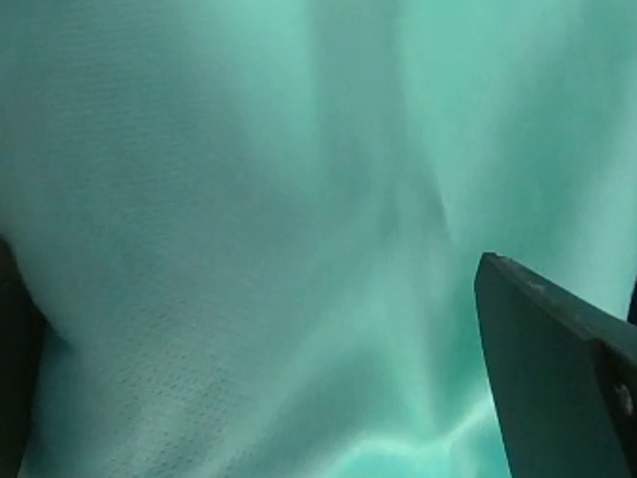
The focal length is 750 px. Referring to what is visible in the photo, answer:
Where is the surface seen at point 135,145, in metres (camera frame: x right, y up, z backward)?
(-0.032, 0.016, -0.127)

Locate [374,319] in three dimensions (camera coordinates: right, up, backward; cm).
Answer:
(1.3, -1.8, -17.4)

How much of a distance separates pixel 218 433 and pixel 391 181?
0.236 ft

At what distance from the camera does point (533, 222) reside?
8.19 inches

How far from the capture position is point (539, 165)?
8.30 inches

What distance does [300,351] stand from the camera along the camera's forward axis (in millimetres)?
155

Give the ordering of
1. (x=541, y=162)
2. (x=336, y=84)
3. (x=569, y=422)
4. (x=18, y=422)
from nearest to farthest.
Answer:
(x=569, y=422) < (x=18, y=422) < (x=336, y=84) < (x=541, y=162)

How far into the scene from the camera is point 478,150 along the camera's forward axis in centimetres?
20.1

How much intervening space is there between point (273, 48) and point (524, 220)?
0.098 m

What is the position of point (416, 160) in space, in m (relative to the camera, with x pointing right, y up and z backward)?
(0.024, 0.020, -0.184)

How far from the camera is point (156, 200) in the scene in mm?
130

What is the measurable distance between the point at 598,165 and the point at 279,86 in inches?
4.03

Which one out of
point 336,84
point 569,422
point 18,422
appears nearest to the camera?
point 569,422

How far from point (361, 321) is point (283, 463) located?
1.40 inches

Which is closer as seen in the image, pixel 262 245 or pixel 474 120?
pixel 262 245

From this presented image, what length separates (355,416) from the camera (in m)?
0.169

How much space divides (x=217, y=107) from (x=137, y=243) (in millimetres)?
29

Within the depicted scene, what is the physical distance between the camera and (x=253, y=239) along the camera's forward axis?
0.145 metres

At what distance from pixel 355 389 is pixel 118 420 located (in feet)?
0.193

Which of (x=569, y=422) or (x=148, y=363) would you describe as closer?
(x=569, y=422)

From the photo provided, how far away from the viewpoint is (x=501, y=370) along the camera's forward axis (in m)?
0.137

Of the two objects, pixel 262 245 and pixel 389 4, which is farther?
pixel 389 4

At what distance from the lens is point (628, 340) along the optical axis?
10.1 cm
